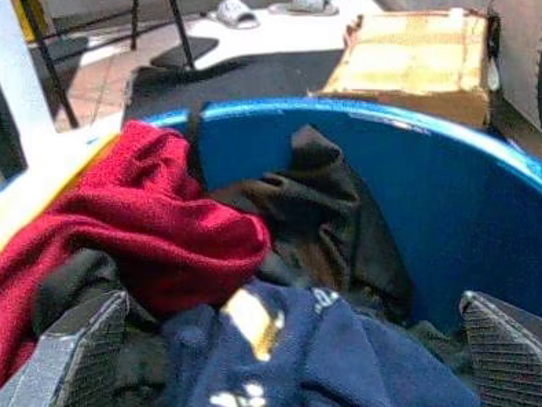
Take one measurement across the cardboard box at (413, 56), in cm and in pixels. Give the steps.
Real size ≈ 28.4 cm
Endpoints: (349, 43), (486, 71)
Size in the image = √((486 - 349)² + (71 - 43)²) = 140 px
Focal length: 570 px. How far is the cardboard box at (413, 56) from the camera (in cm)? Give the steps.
Distance from the camera = focal length · real size / size in the image = 570 · 28.4 / 140 = 115.6 cm
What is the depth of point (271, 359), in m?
0.216
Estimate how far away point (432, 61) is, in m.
1.071
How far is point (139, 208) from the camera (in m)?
0.243
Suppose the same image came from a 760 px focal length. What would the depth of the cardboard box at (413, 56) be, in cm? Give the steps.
Distance from the camera = focal length · real size / size in the image = 760 · 28.4 / 140 = 154.2 cm
